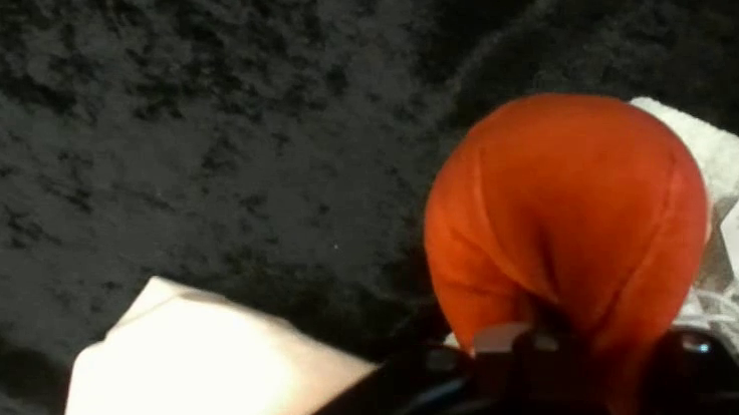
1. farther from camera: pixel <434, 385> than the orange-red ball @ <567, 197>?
No
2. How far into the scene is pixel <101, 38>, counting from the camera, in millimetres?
234 millimetres
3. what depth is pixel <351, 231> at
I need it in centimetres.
22.9 centimetres
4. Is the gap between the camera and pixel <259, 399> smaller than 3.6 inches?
No
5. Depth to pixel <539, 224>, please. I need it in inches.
5.6 inches
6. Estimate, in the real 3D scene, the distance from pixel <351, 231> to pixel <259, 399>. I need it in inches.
2.3 inches
